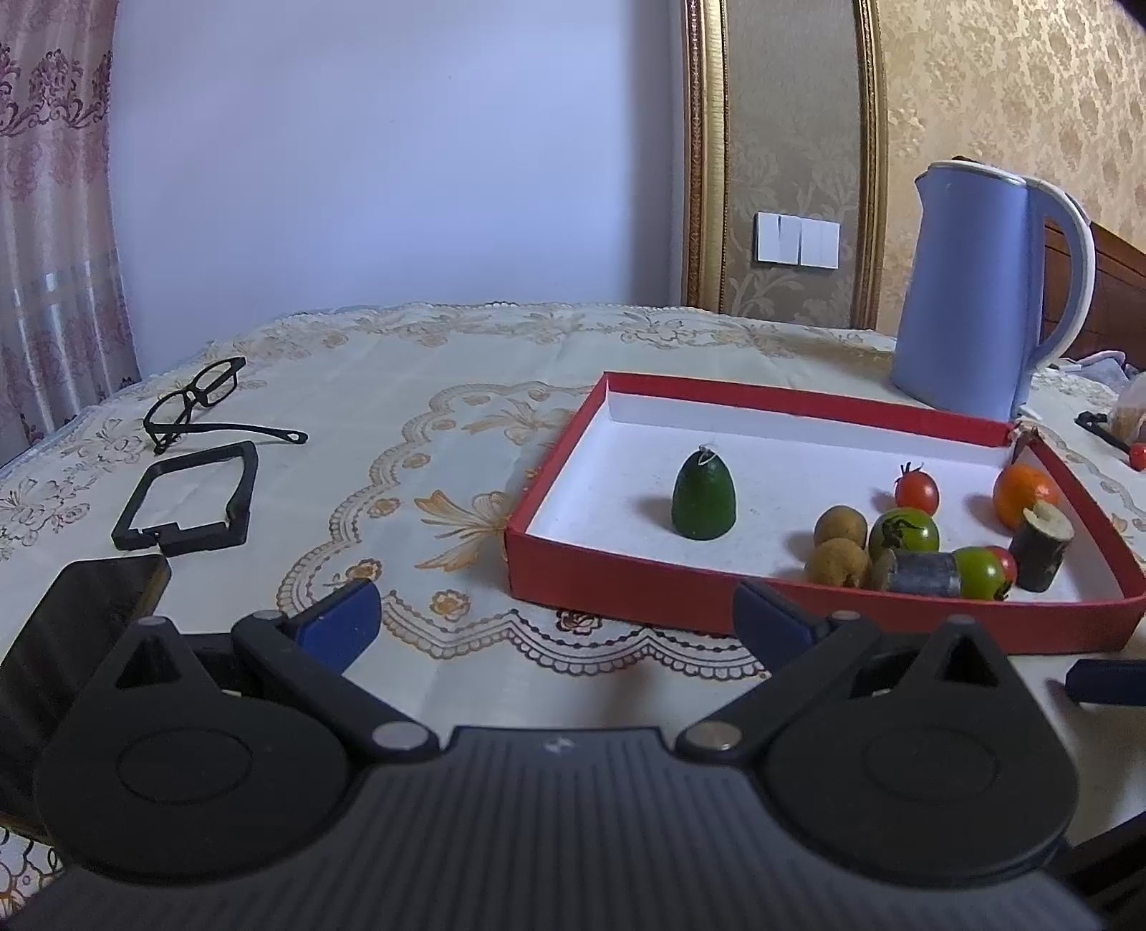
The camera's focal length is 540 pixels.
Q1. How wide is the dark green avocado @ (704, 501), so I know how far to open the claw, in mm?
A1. 29 mm

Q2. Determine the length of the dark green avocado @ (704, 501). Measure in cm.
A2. 4.4 cm

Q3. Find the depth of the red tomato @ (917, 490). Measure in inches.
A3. 9.3 in

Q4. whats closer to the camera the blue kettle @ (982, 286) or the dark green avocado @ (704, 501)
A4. The dark green avocado

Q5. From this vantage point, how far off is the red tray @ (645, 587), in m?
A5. 0.184 m

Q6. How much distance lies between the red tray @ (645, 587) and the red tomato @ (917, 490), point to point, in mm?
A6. 170 mm

